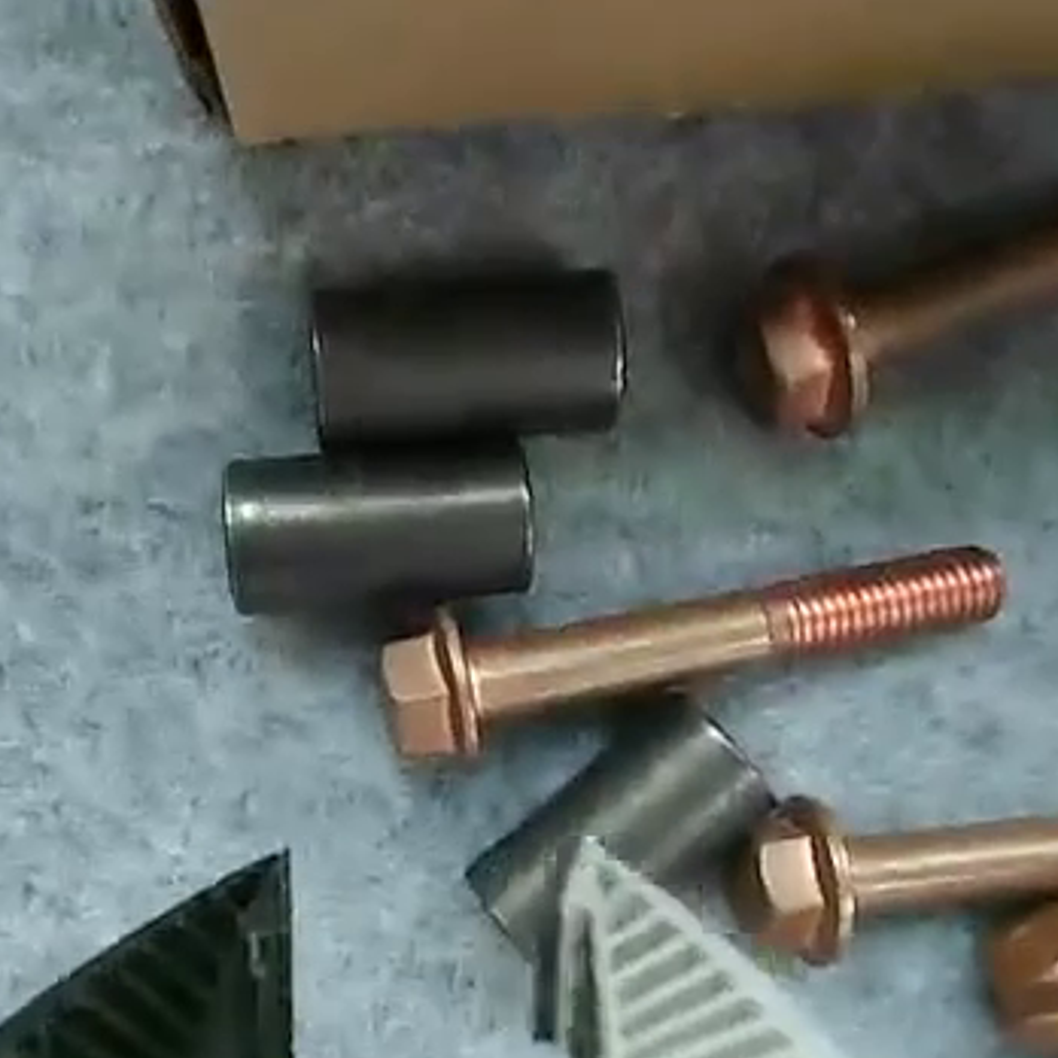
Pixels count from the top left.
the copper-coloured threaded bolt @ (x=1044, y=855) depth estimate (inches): 6.3
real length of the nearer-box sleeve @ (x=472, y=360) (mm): 32
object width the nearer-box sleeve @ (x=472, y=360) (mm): 17
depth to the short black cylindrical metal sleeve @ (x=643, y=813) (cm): 15.1
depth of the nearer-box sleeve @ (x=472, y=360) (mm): 143
